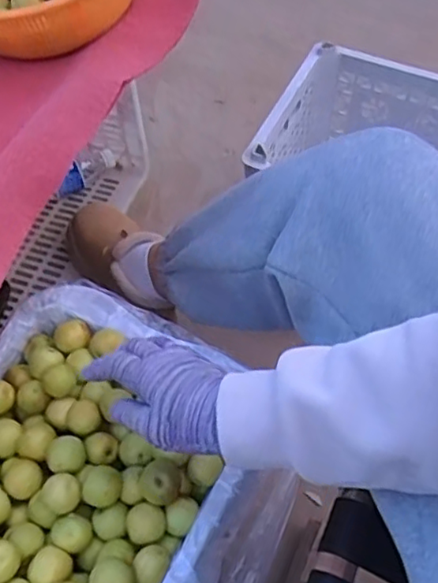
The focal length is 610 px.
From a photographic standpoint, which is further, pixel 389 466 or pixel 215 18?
pixel 215 18

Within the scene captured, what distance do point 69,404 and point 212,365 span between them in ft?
0.606

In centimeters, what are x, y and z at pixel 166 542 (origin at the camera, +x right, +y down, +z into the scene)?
(-4.5, 21.9, 53.6)

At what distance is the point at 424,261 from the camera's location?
18.35 inches

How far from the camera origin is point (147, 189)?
103.9 cm

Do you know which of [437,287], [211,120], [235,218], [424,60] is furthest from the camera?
[424,60]

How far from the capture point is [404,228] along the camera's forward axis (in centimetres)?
47.9

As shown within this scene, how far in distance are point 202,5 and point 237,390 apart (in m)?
1.045

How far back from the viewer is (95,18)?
0.615 meters

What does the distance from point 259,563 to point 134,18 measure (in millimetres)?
573

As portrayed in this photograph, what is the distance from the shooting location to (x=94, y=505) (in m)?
0.541

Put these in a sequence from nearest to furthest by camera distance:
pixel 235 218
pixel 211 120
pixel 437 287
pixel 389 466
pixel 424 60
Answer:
1. pixel 389 466
2. pixel 437 287
3. pixel 235 218
4. pixel 211 120
5. pixel 424 60

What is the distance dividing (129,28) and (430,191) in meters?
0.365

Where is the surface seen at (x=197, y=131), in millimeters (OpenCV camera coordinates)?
(-38, -293, 1127)

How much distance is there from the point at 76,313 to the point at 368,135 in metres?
0.342

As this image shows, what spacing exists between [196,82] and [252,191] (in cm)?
63.0

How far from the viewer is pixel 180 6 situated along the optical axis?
64.4 cm

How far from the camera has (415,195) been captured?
488 millimetres

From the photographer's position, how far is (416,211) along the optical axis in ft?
1.572

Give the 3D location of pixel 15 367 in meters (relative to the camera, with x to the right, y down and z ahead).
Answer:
(-0.209, 0.078, 0.637)

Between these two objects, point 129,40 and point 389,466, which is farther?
point 129,40

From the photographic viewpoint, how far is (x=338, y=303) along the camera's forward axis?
527 mm

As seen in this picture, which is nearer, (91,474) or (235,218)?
(91,474)
